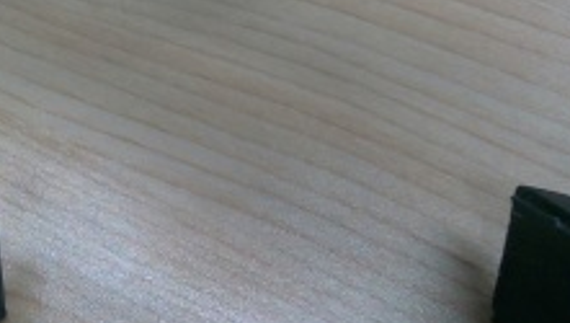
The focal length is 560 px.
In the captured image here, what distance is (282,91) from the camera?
120 millimetres

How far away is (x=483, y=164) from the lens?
11.7 cm

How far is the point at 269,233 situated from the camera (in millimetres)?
103

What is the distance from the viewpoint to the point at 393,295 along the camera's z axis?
101mm

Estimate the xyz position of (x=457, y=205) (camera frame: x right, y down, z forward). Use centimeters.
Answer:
(3.2, 0.8, 11.2)

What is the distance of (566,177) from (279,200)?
0.057 m

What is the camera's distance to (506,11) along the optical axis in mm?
140

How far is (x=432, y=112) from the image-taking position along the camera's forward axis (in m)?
0.122

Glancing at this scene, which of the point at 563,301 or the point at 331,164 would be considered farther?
the point at 331,164

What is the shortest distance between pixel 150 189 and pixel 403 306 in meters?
0.050

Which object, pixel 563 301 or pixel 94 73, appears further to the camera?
pixel 94 73

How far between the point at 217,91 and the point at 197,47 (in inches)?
0.50

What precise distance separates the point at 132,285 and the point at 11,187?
0.102 ft

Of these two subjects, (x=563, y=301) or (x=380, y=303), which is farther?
(x=380, y=303)

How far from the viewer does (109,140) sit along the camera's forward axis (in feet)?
0.356

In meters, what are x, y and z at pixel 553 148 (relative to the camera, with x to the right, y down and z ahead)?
(0.053, -0.003, 0.122)

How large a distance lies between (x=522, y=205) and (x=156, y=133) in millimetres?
66

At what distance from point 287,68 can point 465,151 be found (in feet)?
0.131

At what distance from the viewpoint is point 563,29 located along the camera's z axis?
139 mm

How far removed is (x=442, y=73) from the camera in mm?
128

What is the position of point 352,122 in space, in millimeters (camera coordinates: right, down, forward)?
(13, -8, 118)
